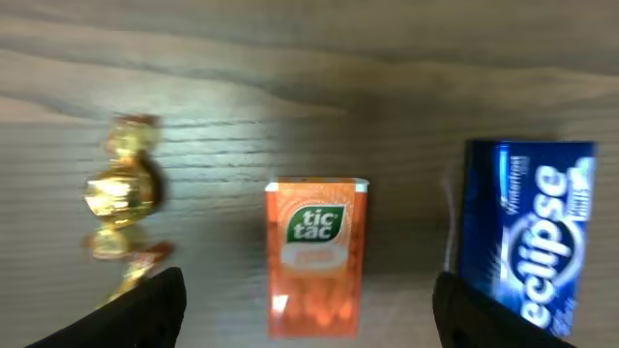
Q1. Distance of the blue gum pack @ <527, 243> from the lens (meters)? No need to be exact. Leave out the unit.
A1. 0.12

Q2. Need depth of the orange candy box @ <314, 253> from the camera. (in meters) No need to be exact. Leave out the unit.
A2. 0.13

Q3. Estimate how far from the lens the spot at <155, 49> is. (in meters) No need to be exact. Leave out the unit.
A3. 0.13

Q4. Not the pixel distance, the real one: how far is the orange candy box @ <314, 253> from the gold wrapped candy @ <121, 197> (meters)? No need to be exact. Leave out the unit.
A4. 0.08

Q5. Report the depth value at the gold wrapped candy @ <121, 197>. (in meters) No need to be exact. Leave out the unit.
A5. 0.12

Q6. I'd like the distance from the camera to the spot at <519, 274>. (in meters) No need to be exact. Leave out the unit.
A6. 0.12

Q7. the camera and the spot at <223, 139> more than 0.065 metres apart?
A7. yes

Q8. I'd like the distance from the camera to the spot at <152, 91>. (in meters) No need to be exact. Leave out the unit.
A8. 0.13

